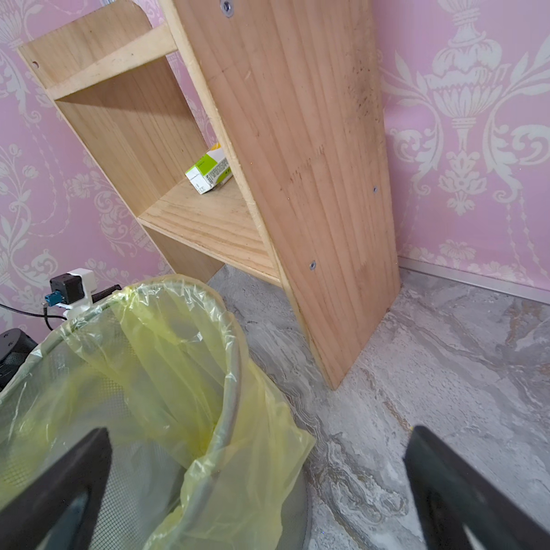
Looking down the gripper's axis, the fingertips are behind the yellow bag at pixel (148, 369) by 0.194 metres.
Seen from the wrist camera, the yellow bag is offset from the fingertips by 0.119 metres to the left.
